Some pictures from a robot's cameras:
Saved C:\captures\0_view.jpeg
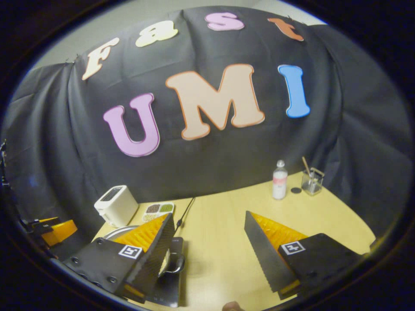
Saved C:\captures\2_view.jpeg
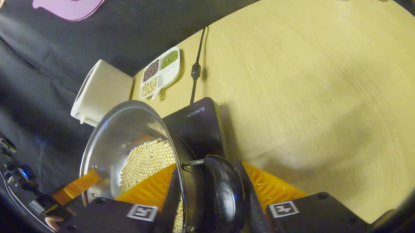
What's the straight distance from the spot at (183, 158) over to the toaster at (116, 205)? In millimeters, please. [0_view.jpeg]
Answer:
The distance from the spot at (183, 158) to the toaster at (116, 205) is 421 millimetres.
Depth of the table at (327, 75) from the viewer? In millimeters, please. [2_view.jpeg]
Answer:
The estimated depth of the table at (327, 75) from the camera is 192 millimetres.
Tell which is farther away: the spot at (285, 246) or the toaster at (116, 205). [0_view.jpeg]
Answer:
Between the spot at (285, 246) and the toaster at (116, 205), the greater distance from the camera belongs to the toaster at (116, 205).
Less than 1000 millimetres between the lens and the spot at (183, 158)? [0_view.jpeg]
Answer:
Yes.
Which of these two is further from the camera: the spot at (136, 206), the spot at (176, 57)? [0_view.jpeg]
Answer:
Comparing the spot at (136, 206) with the spot at (176, 57), the object at greater depth is the spot at (136, 206).
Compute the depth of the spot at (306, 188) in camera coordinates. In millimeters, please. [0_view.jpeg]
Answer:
From the lens, the spot at (306, 188) is about 501 millimetres away.
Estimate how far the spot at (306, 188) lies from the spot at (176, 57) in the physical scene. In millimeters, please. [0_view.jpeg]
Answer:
As the crow flies, the spot at (176, 57) to the spot at (306, 188) is 864 millimetres.
